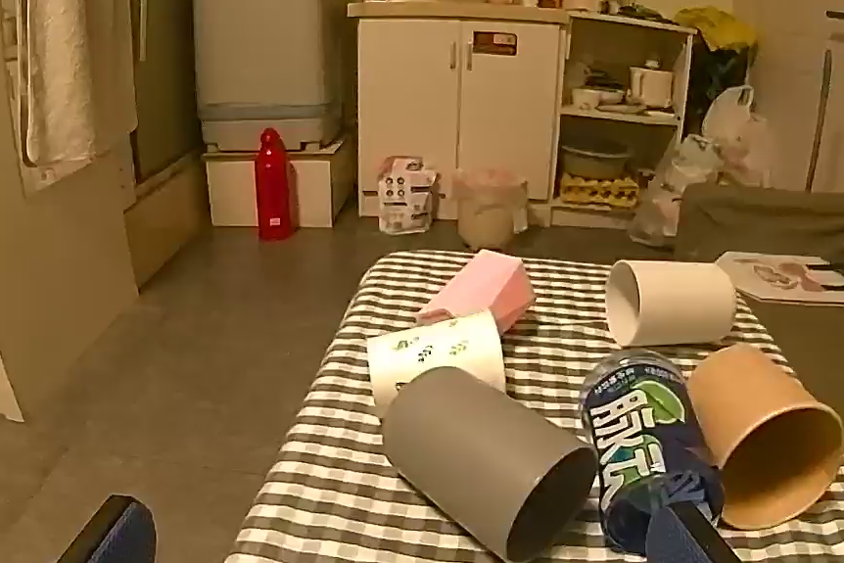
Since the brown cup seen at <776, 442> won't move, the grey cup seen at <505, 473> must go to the right in the image to meet it.
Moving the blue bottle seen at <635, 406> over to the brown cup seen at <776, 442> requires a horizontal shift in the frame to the right.
